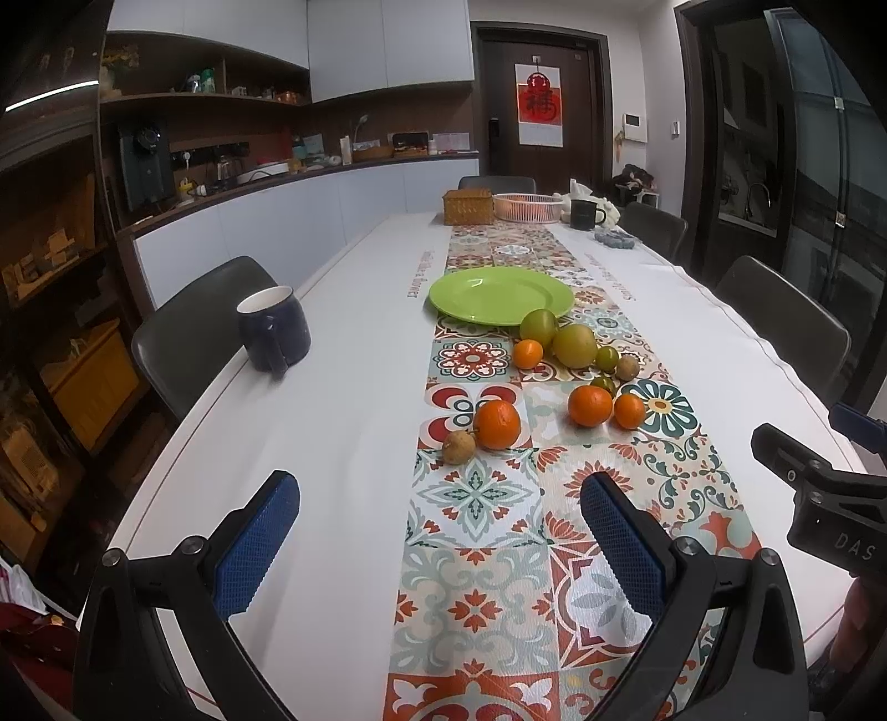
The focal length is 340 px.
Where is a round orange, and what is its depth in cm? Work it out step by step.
Position in the image: (497, 421)
Edges: (497, 400), (497, 449)
Span in the image = 449 − 400 = 49 px
Physical span ≈ 4.1 cm
Depth = focal length × physical span ÷ span in the image = 340 × 4.1 ÷ 49 = 28.4 cm
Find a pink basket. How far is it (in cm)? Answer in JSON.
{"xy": [513, 206], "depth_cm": 100.9}
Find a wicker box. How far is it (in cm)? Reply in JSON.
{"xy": [469, 206], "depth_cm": 98.4}
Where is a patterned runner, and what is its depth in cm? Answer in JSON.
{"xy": [515, 619], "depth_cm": 17.0}
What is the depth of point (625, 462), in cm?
25.9
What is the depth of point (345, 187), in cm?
190.7
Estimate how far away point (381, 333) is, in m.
0.466
